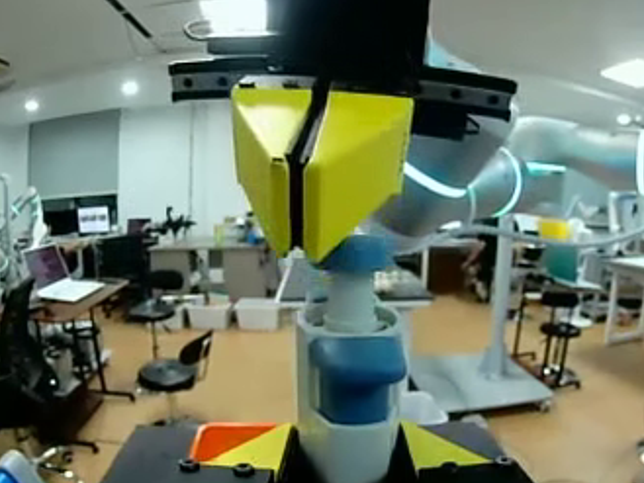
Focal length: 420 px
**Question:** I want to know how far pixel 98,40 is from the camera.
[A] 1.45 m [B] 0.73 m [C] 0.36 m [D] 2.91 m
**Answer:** D

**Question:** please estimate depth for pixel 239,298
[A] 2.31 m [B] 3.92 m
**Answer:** B

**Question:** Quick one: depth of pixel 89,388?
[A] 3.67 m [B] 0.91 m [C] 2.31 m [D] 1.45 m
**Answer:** C

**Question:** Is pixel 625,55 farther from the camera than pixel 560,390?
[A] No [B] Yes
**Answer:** B

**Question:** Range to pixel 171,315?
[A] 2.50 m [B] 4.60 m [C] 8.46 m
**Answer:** A

